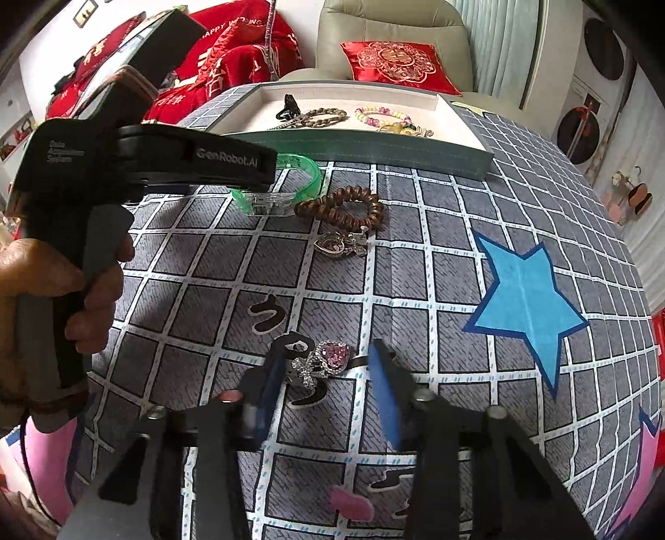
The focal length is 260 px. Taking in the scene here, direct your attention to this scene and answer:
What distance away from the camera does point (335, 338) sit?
13.2 centimetres

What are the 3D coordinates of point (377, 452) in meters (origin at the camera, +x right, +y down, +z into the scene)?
(0.024, 0.079, 0.100)

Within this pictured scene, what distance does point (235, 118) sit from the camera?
26.1 centimetres

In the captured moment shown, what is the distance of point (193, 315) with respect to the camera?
0.457 ft

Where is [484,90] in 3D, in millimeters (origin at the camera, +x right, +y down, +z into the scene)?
(796, -968, 814)

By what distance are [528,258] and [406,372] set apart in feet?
0.52

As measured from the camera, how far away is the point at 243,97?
0.27 metres

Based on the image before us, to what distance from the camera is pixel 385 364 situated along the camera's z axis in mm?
97

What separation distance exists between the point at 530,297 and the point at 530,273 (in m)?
0.02

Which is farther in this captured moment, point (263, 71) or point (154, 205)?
point (263, 71)

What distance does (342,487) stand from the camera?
9.1cm

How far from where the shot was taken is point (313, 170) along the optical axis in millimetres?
199

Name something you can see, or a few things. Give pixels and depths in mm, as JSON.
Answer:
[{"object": "tabletop", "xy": [424, 291], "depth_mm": 145}, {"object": "pink heart brooch", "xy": [325, 359], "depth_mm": 118}]

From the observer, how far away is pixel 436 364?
122mm

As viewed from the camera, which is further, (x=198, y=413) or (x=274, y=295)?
(x=274, y=295)

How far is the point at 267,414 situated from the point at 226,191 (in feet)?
0.61

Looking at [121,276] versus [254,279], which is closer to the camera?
[121,276]

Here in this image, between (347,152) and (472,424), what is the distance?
0.22 meters
